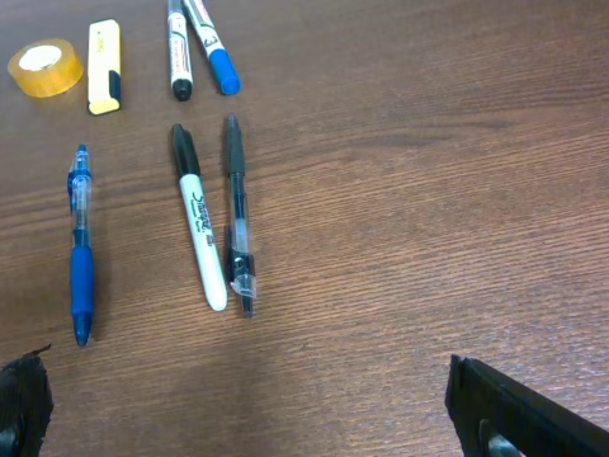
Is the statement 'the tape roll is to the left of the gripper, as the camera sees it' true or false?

true

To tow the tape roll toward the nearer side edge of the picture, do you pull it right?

no

